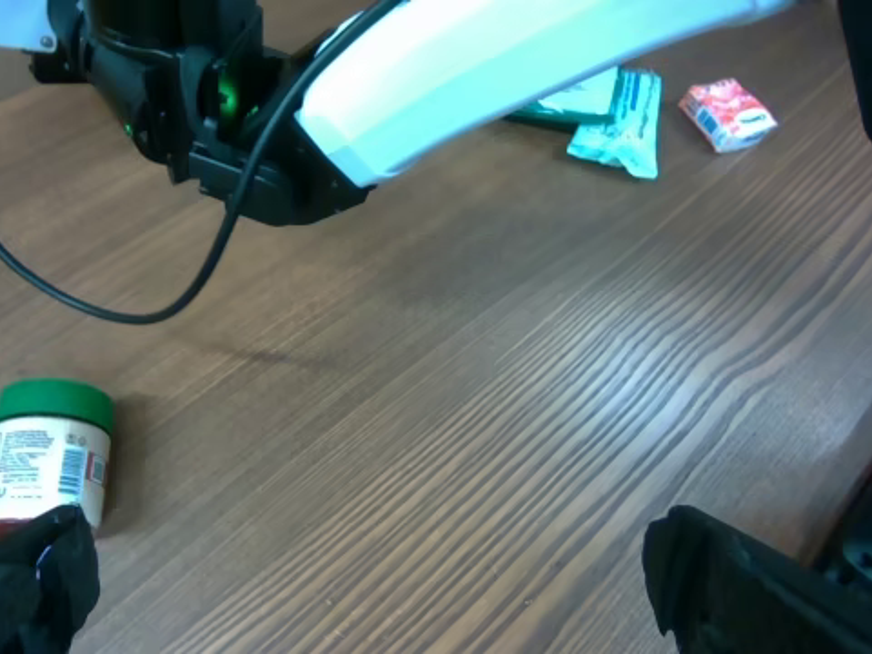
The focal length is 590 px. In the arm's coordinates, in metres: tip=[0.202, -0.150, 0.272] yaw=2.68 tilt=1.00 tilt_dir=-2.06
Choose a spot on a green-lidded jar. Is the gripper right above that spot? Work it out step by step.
Green-lidded jar: at (48, 436)
Spot straight below the gripper: (358, 641)
Gap right in the picture ≈ -0.176 m
Gap up in the picture ≈ 0.096 m
Picture right, in the arm's axes = (cos(yaw), sin(yaw)) = (cos(2.68), sin(2.68)) = (-0.895, 0.445)
Picture up, in the arm's axes = (-sin(yaw), cos(yaw)) = (-0.445, -0.895)
Move = gap right × picture right + gap up × picture up = -0.176 × (-0.895, 0.445) + 0.096 × (-0.445, -0.895) = (0.115, -0.164) m
New position = tip + move = (0.202, -0.150) + (0.115, -0.164) = (0.317, -0.314) m
Distance to move = √(0.115² + (-0.164)²) = 0.200 m
Lined up (within 0.02 m)? 0.200 ≥ 0.02, so no
